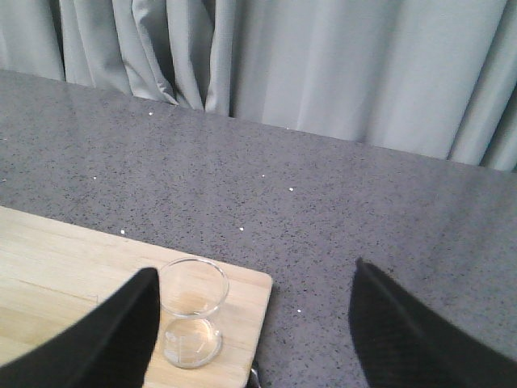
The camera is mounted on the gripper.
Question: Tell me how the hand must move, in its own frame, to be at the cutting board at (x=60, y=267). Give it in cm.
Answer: Move the gripper 16.5cm left, 10.9cm down and 19.0cm forward.

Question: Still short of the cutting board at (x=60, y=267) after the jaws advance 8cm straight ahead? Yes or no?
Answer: Yes

